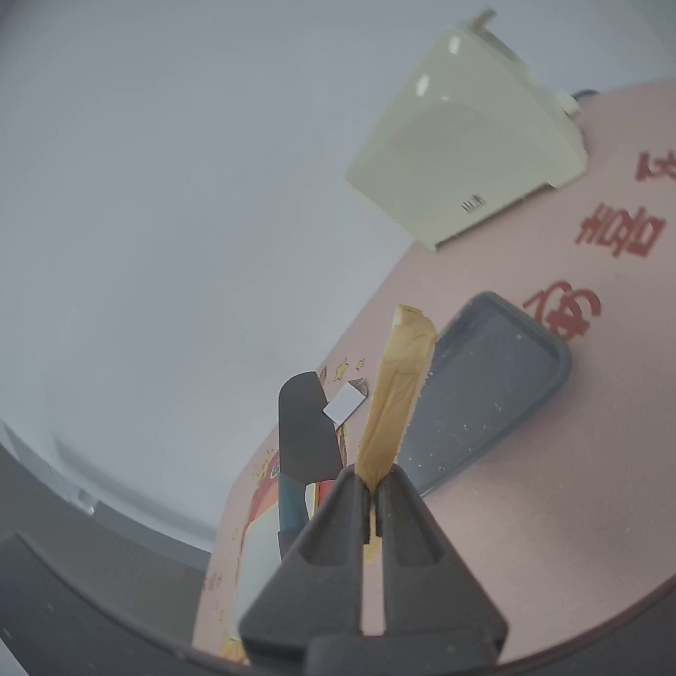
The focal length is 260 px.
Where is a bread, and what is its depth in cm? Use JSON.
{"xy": [397, 397], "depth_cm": 6.8}
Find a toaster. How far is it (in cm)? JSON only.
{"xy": [463, 144], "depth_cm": 18.9}
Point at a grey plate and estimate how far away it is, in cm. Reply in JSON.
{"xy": [483, 387], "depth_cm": 15.4}
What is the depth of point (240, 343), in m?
0.493
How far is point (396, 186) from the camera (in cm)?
26.8
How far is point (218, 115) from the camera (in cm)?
30.6
